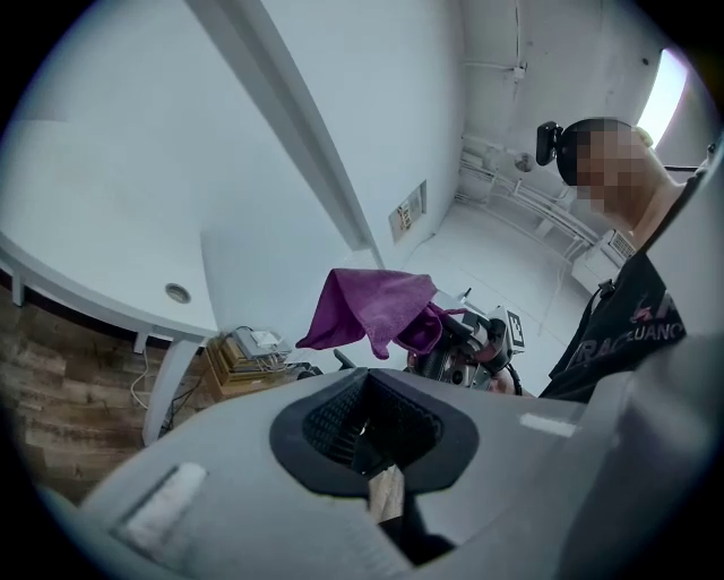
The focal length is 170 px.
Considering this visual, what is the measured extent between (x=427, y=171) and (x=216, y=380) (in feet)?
6.973

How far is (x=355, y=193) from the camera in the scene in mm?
909

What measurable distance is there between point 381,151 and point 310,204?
521 millimetres

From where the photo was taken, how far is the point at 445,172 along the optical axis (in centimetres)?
150.5

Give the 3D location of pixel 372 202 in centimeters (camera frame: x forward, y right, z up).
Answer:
(105.1, 5.7, 54.5)

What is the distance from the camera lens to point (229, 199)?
585 millimetres

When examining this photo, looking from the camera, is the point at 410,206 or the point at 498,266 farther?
the point at 498,266

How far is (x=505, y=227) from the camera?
184.8 centimetres

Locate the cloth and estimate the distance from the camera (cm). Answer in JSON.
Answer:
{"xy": [373, 305], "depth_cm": 16.4}

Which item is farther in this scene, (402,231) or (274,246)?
(402,231)

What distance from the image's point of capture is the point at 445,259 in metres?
1.958

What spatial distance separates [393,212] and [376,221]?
256mm

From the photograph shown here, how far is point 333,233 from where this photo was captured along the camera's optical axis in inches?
45.94

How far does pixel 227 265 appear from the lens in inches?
29.22

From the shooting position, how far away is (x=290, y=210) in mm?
836

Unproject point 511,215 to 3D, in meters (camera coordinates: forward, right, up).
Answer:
(1.698, 1.896, 0.896)

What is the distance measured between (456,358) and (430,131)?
154.1cm
